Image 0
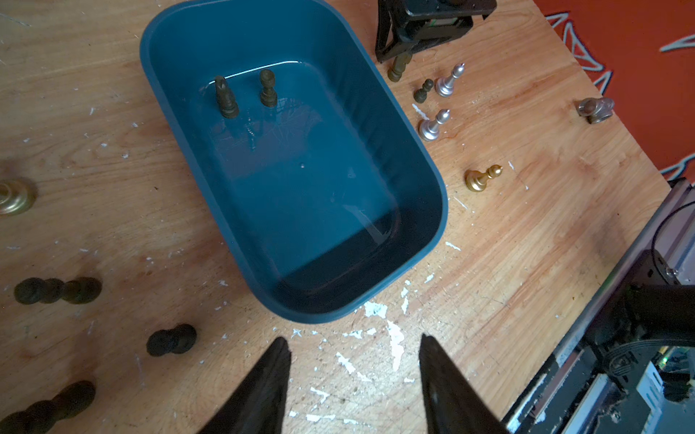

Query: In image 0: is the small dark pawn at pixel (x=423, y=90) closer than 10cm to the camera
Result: no
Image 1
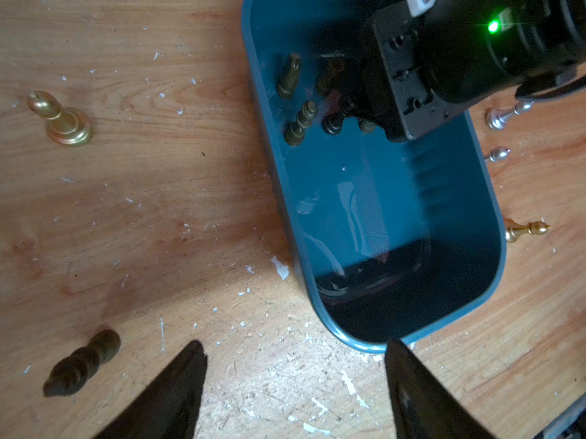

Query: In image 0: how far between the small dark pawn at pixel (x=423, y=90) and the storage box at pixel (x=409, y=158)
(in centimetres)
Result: My estimate is 12.4cm.
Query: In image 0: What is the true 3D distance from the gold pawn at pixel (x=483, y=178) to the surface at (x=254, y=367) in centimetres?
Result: I'd say 28.2cm.
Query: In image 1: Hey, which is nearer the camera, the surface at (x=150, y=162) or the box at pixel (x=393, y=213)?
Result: Closer: the surface at (x=150, y=162)
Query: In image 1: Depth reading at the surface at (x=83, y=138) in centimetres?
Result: It's about 16.6cm away.
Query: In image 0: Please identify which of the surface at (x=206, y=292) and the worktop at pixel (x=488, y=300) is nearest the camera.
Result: Pretty sure it's the surface at (x=206, y=292).
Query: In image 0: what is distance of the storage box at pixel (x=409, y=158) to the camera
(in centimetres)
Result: It's roughly 21.6cm from the lens.
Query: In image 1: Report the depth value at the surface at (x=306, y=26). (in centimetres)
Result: The camera is 20.4cm from the surface at (x=306, y=26).
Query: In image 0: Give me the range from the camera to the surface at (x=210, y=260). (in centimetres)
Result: The depth is 19.8cm.
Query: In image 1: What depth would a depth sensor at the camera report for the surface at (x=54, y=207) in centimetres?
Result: 16.2cm or so.
